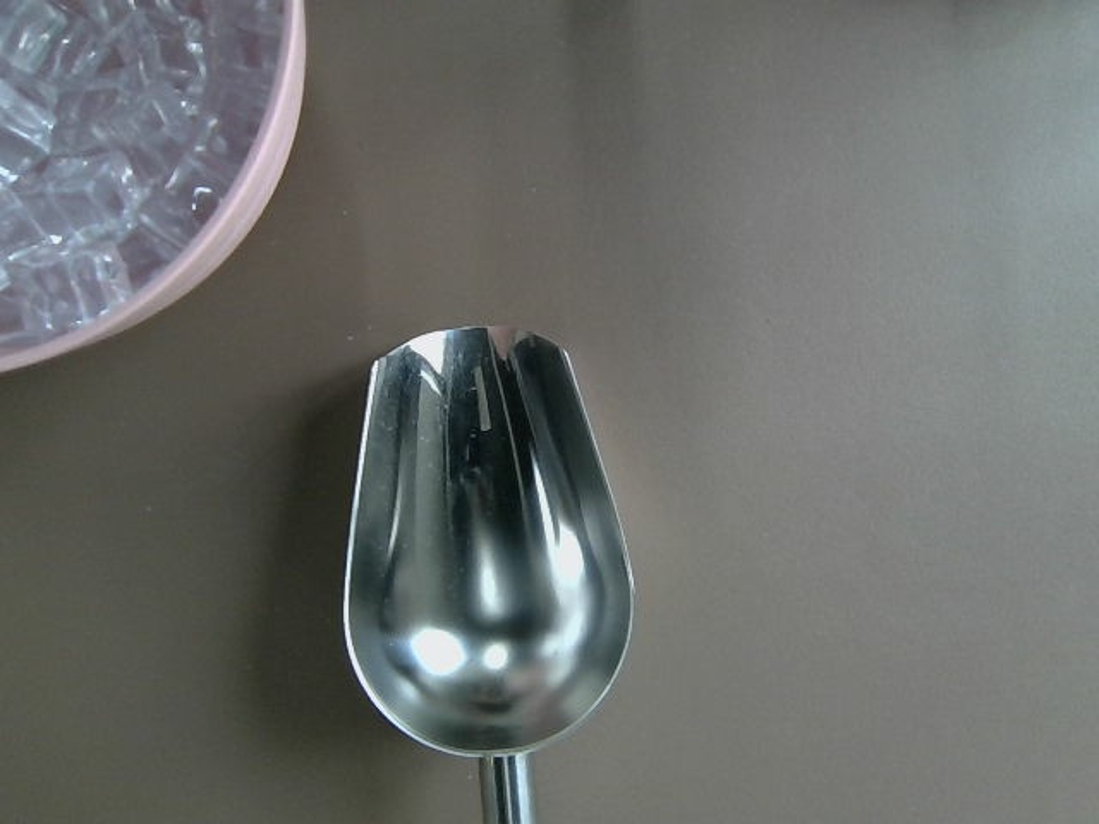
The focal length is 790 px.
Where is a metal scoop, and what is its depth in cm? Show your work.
Position in the image: (485, 567)
Endpoints: (346, 575), (631, 575)
Size in pixels = 631 - 346 = 285 px
Real size ~ 9.8 cm
Depth = focal length * real size / size in pixels = 790 * 9.8 / 285 = 27.2 cm
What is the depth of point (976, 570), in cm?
32.0
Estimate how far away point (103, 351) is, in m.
0.301
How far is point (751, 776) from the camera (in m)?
0.319
